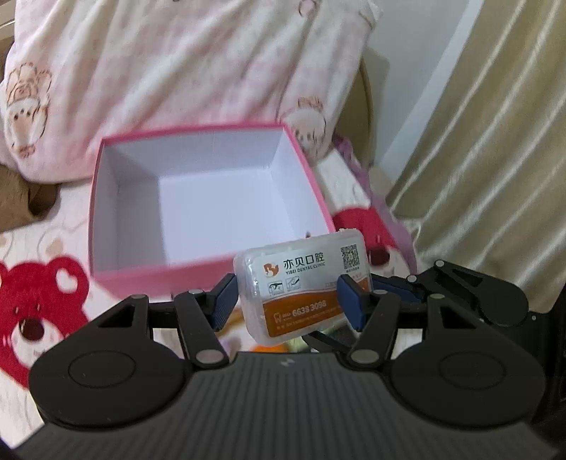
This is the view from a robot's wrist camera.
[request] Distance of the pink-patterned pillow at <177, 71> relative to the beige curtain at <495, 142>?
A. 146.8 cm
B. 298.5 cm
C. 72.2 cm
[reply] C
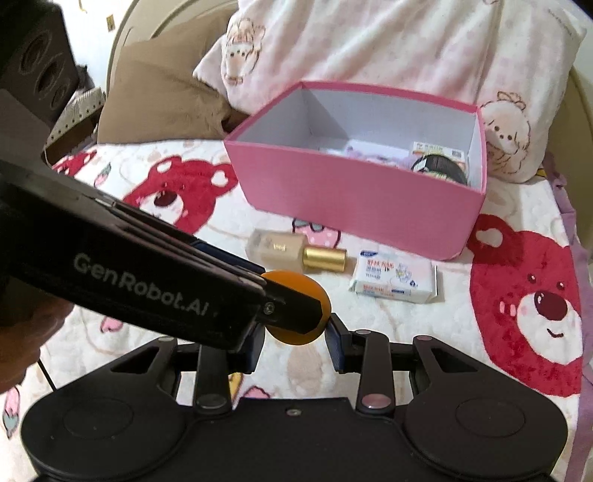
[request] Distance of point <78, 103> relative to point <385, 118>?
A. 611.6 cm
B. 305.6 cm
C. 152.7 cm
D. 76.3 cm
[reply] C
